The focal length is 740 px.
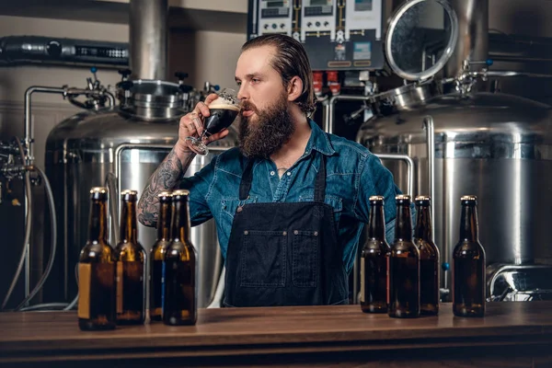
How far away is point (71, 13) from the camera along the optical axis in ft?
16.8

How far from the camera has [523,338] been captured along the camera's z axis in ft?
4.58

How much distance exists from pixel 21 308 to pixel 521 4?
4337mm

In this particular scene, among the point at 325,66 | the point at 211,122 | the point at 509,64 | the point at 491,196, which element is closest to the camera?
the point at 211,122

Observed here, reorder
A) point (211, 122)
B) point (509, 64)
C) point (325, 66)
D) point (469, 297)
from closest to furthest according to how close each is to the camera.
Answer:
point (469, 297)
point (211, 122)
point (325, 66)
point (509, 64)

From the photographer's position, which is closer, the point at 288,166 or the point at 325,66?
the point at 288,166

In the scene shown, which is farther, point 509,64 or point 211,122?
point 509,64

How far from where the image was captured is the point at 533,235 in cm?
371

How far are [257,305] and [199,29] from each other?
3896 millimetres

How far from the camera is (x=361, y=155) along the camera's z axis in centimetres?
224

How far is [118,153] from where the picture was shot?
3.27m

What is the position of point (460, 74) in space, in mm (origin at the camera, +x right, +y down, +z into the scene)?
(999, -595, 3996)

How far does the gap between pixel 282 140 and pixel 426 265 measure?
2.67 ft

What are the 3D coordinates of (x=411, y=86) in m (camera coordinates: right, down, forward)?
(0.74, -0.53, 4.04)

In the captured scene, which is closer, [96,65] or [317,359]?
[317,359]

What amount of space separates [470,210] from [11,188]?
3.62 metres

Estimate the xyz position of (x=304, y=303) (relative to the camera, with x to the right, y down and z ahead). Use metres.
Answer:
(0.08, 0.33, 2.04)

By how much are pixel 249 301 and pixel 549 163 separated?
2.26 metres

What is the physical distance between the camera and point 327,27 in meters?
4.77

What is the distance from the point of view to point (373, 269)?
162 centimetres

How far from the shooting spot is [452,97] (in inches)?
153

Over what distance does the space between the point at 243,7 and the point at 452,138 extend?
2.10 metres

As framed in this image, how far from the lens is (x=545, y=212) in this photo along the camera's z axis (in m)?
3.75
